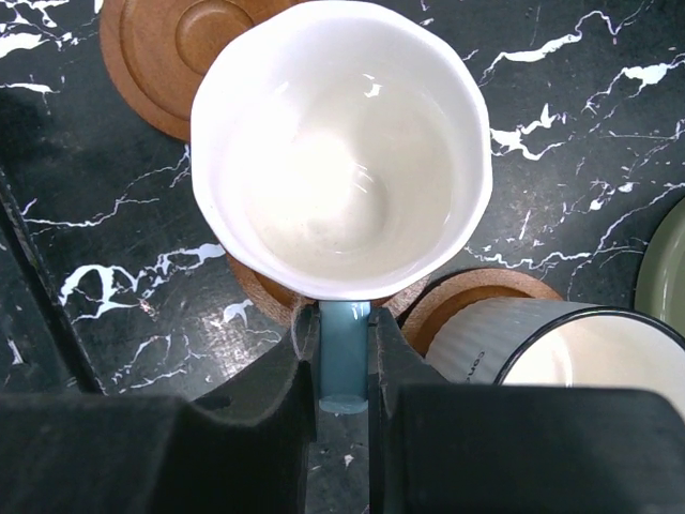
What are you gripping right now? The blue handle of a white cup.
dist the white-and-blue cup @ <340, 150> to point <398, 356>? 7.4 cm.
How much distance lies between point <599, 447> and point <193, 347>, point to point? 23.4 cm.
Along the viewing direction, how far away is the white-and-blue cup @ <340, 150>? 14.7 cm.
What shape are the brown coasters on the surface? The brown coasters are round.
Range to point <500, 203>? 25.3 cm.
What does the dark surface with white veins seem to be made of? It looks like black marble, or something printed to look like it.
